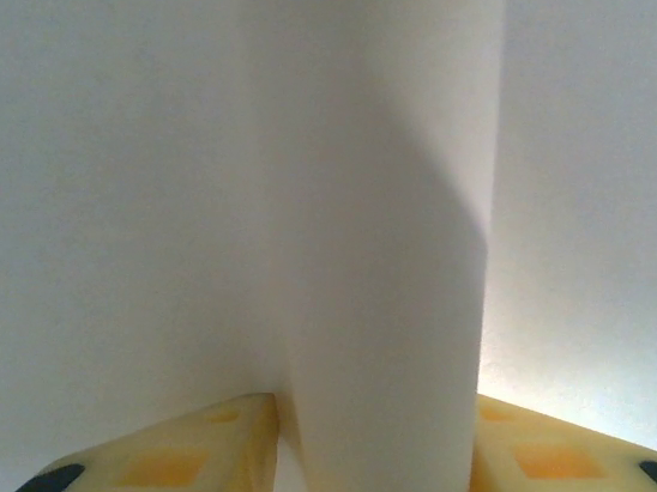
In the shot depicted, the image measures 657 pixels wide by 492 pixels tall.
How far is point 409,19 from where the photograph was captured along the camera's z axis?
0.262ft

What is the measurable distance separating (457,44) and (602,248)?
53mm

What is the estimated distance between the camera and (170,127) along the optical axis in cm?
8.0

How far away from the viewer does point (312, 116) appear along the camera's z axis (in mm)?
82

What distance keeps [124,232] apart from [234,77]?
0.03 meters

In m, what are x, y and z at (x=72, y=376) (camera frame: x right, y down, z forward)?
(-0.048, 0.024, 0.090)

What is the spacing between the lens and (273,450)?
0.299 ft

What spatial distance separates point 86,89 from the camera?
7.6 cm

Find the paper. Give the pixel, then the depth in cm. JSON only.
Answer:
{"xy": [119, 193], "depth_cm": 8.2}

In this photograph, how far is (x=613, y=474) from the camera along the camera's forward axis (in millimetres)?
59

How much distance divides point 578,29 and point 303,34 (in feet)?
0.17

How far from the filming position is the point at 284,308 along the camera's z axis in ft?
0.30

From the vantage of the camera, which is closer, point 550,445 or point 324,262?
point 550,445

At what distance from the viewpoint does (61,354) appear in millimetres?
88

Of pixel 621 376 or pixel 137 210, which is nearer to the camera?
pixel 137 210

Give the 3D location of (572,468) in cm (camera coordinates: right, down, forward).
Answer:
(3.7, 3.3, 6.9)

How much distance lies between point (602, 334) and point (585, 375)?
0.034ft

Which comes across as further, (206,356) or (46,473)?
(206,356)
